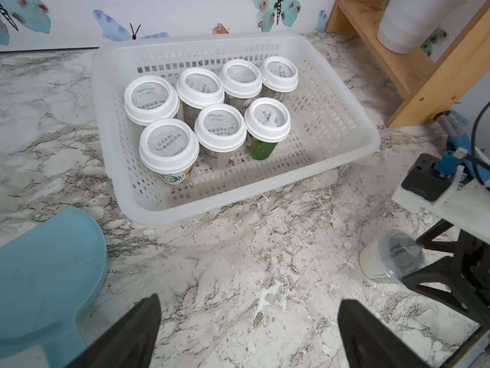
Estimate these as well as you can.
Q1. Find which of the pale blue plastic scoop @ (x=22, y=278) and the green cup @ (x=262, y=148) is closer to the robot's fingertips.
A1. The green cup

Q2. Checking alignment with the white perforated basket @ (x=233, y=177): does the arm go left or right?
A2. Left

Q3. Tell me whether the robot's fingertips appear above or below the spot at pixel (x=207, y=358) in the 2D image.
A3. Above

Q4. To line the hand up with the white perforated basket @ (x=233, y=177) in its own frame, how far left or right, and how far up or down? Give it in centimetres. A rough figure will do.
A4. 2 centimetres left; 5 centimetres down

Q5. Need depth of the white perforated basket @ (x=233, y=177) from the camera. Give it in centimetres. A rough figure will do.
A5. Approx. 35 centimetres

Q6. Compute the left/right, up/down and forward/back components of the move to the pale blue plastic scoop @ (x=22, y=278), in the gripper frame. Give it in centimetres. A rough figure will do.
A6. 26 centimetres left; 10 centimetres down; 11 centimetres forward

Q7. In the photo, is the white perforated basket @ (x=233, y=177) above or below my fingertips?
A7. Above

